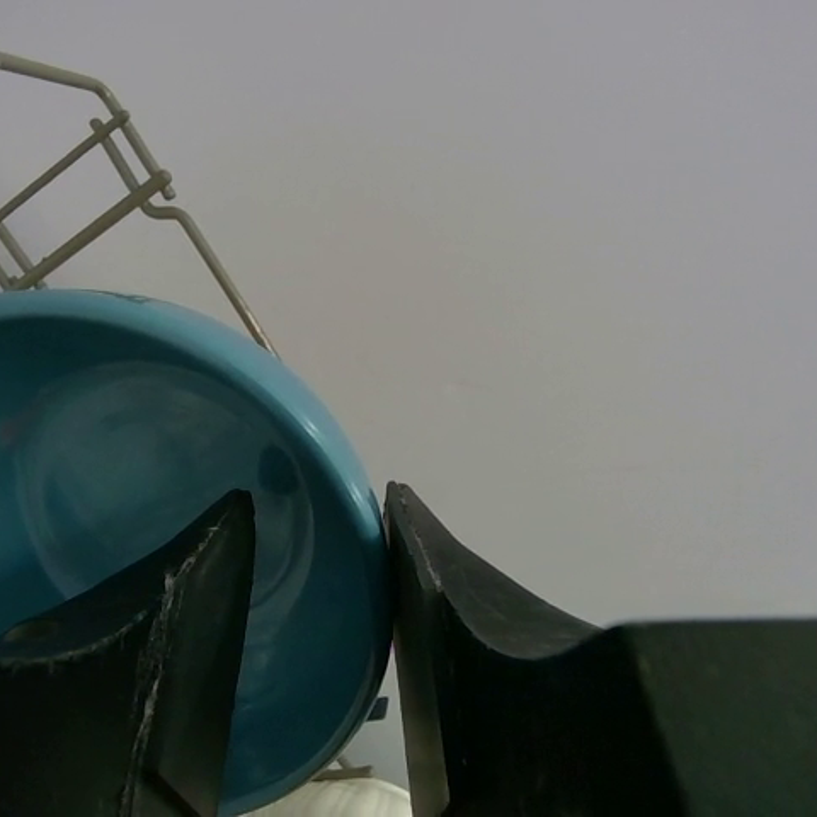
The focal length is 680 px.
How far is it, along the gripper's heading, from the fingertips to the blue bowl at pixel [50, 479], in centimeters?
1.4 centimeters
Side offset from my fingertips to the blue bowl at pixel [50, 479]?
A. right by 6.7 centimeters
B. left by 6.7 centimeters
B
